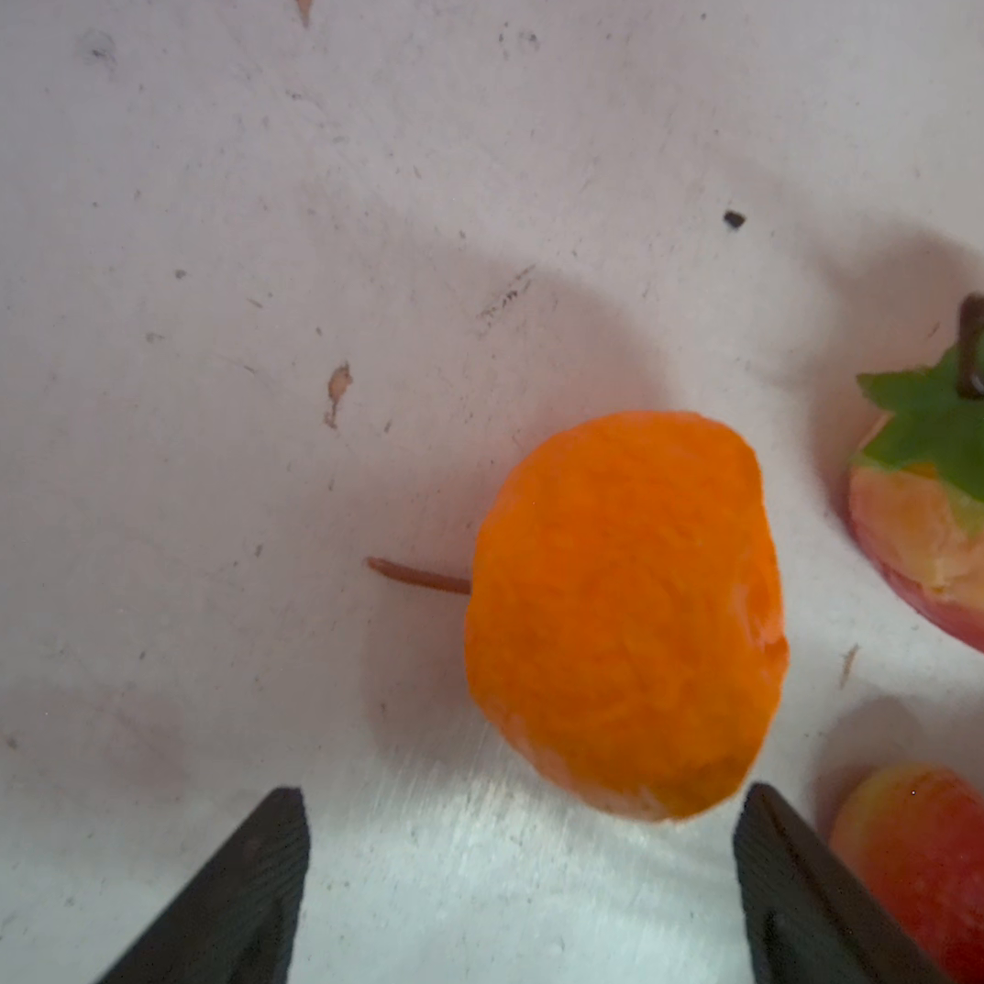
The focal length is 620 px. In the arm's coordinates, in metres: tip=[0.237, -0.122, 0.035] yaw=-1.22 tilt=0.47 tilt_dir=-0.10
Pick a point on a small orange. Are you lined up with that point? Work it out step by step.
Small orange: pixel (625, 642)
Where the gripper would land: (474, 746)
Error right in the picture: about 0.012 m
Error up in the picture: about 0.032 m
Picture right, in the arm's axes = (cos(yaw), sin(yaw)) = (cos(-1.22), sin(-1.22)) = (0.344, -0.939)
Picture up, in the arm's axes = (-sin(yaw), cos(yaw)) = (0.939, 0.344)
Move = error right * picture right + error up * picture up = 0.012 * (0.344, -0.939) + 0.032 * (0.939, 0.344) = (0.034, 0.000) m
Goal = tip + move = (0.237, -0.122) + (0.034, 0.000) = (0.271, -0.122) m
Length of the move = sqrt(0.034^2 + 0.000^2) = 0.034 m
Lined up (within 0.02 m)? 0.034 >= 0.02, so no
